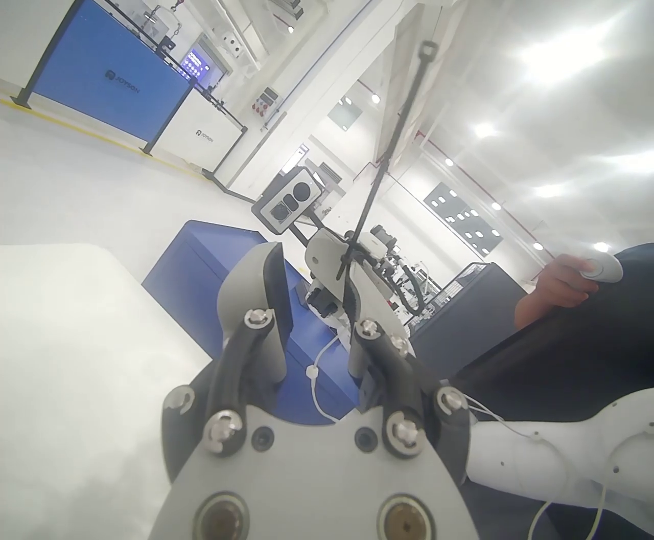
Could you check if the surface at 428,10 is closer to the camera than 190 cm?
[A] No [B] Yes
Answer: A
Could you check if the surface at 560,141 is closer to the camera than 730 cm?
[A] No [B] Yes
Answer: B
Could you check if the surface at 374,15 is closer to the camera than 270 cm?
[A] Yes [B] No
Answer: B
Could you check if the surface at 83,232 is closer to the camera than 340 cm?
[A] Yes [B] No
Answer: A
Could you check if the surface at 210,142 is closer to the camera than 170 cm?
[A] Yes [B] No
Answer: B
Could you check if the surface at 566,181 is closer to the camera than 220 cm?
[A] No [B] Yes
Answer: A
